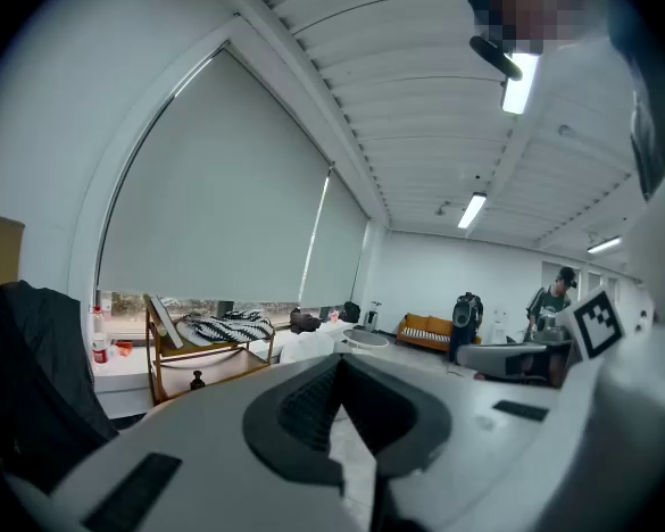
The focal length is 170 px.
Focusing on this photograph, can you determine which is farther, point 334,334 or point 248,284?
point 334,334

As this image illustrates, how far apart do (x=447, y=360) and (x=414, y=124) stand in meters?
3.701

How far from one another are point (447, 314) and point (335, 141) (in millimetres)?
3947

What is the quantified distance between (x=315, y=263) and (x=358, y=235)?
146.9cm

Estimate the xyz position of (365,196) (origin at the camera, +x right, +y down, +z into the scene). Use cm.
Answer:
(58.8, -125.9, 292.7)

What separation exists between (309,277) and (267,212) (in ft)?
3.136

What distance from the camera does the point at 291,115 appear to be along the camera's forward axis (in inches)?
53.34

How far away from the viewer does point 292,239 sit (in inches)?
67.73

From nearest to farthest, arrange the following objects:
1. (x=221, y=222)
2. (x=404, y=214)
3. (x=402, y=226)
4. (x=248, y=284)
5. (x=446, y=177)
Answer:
(x=221, y=222)
(x=248, y=284)
(x=446, y=177)
(x=404, y=214)
(x=402, y=226)

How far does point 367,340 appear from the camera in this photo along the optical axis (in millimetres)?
2247

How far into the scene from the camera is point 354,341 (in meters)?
1.834

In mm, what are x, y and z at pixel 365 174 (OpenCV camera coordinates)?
(489, -1374, 2373)

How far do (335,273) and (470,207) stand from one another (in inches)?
89.81

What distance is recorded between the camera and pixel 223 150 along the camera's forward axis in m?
0.947

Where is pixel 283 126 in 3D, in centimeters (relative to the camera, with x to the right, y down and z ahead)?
(-46.0, -131.0, 132.8)

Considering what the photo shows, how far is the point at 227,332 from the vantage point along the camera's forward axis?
711 mm

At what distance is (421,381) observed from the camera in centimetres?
6.5

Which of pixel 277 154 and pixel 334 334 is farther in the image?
pixel 334 334

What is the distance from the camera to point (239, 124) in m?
0.981

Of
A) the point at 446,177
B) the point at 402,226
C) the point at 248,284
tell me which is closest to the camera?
the point at 248,284

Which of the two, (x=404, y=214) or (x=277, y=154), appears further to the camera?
(x=404, y=214)

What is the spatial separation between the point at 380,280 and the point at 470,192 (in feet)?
8.926

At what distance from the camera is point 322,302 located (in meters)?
2.420
